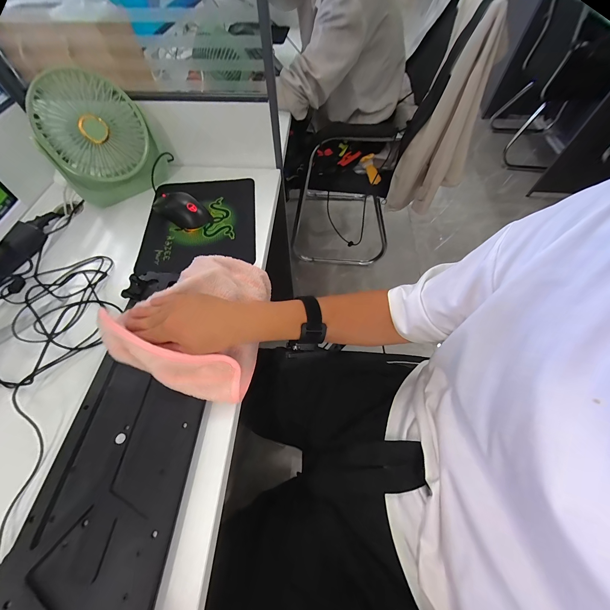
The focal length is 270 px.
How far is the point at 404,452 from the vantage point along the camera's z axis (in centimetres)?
36.8

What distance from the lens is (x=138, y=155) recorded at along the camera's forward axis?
541 mm

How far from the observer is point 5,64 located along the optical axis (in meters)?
0.48

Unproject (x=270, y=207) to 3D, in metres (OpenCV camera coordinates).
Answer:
(-0.071, -0.204, 0.559)

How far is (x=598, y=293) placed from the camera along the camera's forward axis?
0.18 metres

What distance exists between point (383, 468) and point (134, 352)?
0.37 m

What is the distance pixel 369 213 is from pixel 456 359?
167.0cm

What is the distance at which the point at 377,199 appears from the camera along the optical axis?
1194 millimetres

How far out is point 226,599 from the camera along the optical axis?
37.4 cm

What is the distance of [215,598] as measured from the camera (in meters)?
0.37

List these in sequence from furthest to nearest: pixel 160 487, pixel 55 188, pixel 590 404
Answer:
pixel 55 188, pixel 160 487, pixel 590 404

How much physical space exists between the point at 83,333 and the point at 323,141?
0.93 meters

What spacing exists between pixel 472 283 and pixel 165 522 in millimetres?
402

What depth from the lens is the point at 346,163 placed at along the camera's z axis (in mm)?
1093

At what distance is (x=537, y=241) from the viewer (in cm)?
22.7

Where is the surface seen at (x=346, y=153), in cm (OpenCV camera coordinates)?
(16.2, -59.2, 104.3)

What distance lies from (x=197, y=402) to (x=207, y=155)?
0.54 metres

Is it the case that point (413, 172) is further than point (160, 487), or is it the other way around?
point (413, 172)

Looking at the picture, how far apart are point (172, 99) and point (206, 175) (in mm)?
145

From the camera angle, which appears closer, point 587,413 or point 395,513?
point 587,413

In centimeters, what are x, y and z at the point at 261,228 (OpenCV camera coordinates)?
(-8.4, -14.9, 52.3)

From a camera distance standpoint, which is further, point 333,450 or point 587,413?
point 333,450

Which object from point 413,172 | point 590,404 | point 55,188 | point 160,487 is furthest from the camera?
point 413,172
